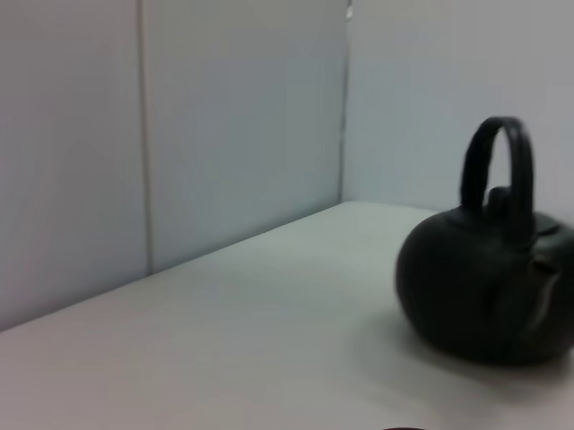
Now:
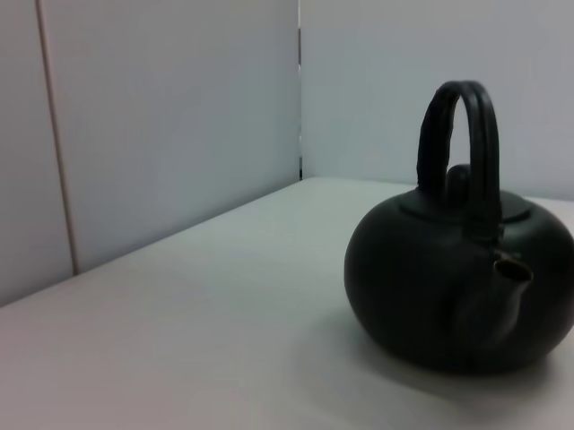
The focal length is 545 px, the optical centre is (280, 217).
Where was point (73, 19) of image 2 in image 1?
[165, 54]
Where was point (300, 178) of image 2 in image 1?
[340, 201]
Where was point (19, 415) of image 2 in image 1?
[127, 375]
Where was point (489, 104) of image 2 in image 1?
[527, 136]
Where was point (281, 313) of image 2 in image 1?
[335, 311]
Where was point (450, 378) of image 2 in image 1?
[487, 367]
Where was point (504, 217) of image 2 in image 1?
[537, 230]
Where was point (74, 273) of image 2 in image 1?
[149, 273]
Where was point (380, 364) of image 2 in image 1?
[426, 353]
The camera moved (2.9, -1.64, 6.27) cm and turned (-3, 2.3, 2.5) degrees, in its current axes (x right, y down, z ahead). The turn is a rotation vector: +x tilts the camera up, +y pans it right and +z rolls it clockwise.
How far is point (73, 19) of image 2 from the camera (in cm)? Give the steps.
Same point in image 1: (165, 54)
Lens distortion: small
Corrected for the turn = (165, 54) rotated by (3, -2.3, -2.5) degrees = (132, 26)
Parallax in x = 132 - 73 = 59 px
Pixels from centre = 132 - 280 = -148 px
Depth = (focal length * move right - pixels from centre * move ahead) / parallax = (545 * 2.9 - (-148) * 6.27) / 59 = (1580.5 - (-927.96)) / 59 = 2508.46 / 59 = 42.5 cm
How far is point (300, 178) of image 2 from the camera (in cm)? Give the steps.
Same point in image 1: (340, 201)
Lens distortion: small
Corrected for the turn = (340, 201) rotated by (3, -2.3, -2.5) degrees = (317, 170)
Parallax in x = 317 - 300 = 17 px
Pixels from centre = 317 - 280 = 37 px
Depth = (focal length * move right - pixels from centre * move ahead) / parallax = (545 * 2.9 - 37 * 6.27) / 17 = (1580.5 - 231.99) / 17 = 1348.51 / 17 = 79.3 cm
